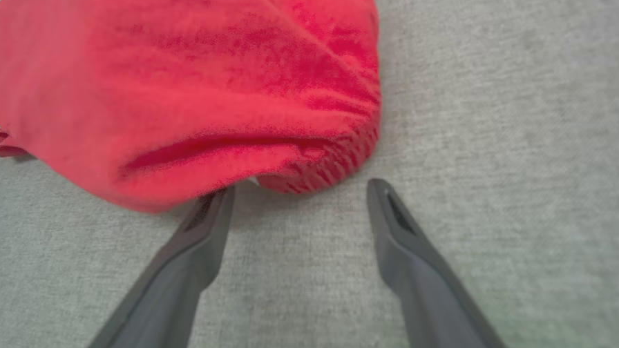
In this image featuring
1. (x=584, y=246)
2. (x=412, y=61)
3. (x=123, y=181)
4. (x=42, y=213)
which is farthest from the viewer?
(x=42, y=213)

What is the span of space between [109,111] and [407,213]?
8.6 cm

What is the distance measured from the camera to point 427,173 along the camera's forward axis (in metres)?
0.098

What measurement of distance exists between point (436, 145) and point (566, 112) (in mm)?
35

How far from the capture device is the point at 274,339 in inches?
3.62

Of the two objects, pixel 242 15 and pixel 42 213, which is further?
pixel 42 213

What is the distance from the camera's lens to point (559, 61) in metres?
0.100

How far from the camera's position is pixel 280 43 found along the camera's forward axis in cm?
9.3

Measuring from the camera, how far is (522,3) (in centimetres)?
11.7

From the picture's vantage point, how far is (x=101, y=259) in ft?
0.431

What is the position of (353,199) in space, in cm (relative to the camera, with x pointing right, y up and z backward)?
(1.3, -0.8, -10.3)

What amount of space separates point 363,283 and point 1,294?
169mm

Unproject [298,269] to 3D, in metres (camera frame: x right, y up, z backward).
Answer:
(-0.003, -0.028, -0.099)

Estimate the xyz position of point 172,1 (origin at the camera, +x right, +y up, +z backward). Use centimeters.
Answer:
(-3.9, 4.8, -9.2)

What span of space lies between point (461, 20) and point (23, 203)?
23.0cm

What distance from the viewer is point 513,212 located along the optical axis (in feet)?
0.278

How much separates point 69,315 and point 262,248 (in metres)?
0.084

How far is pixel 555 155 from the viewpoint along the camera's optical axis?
0.087 meters

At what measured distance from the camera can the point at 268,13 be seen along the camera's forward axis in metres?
0.092

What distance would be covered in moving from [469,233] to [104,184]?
0.337 ft

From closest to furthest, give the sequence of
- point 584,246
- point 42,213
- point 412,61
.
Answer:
point 584,246
point 412,61
point 42,213

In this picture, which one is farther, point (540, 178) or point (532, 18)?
point (532, 18)

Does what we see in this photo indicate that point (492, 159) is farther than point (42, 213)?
No
